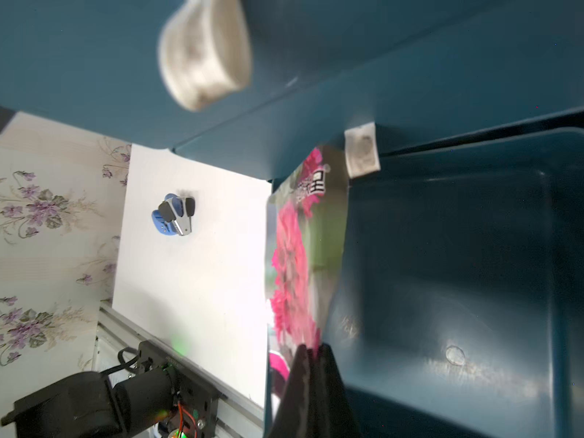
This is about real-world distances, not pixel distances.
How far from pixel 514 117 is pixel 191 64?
121mm

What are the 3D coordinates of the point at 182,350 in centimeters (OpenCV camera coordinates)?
(-15.6, 17.7, 36.6)

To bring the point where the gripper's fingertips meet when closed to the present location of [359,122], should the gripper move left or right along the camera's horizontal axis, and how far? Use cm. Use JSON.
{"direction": "right", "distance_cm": 2.2}

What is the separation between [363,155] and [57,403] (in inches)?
14.74

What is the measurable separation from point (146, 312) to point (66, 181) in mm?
302

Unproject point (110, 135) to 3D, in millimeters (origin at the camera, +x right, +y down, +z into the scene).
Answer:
(-77, -33, 109)

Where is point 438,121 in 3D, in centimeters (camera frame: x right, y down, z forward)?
(6.2, -3.8, 10.0)

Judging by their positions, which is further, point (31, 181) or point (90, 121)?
point (31, 181)

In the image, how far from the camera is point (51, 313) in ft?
1.654

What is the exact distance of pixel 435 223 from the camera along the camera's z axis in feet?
0.600

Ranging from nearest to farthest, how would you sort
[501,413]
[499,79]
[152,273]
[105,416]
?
[499,79] → [501,413] → [105,416] → [152,273]

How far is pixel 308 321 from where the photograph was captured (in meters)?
0.085

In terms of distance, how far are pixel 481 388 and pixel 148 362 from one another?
427 mm

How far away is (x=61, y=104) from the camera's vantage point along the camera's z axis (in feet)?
0.289

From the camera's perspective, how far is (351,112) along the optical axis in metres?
0.095

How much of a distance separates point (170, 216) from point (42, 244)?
1.055 feet

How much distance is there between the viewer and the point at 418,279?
0.612ft

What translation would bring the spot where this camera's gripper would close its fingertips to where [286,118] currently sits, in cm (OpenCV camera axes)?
(-0.8, -8.8, 0.3)

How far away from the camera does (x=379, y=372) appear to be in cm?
19.8

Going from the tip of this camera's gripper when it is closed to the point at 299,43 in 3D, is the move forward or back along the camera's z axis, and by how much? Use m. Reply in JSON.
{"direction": "back", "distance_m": 0.035}

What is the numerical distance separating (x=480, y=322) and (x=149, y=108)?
0.219 meters

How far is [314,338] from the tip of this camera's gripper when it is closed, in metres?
0.018

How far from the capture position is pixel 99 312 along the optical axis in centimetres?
55.7

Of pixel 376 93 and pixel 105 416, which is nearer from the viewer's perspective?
pixel 376 93

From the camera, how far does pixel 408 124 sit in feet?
0.339

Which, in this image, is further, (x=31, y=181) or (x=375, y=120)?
(x=31, y=181)

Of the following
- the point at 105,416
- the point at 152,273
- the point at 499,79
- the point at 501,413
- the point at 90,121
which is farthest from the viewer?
the point at 152,273
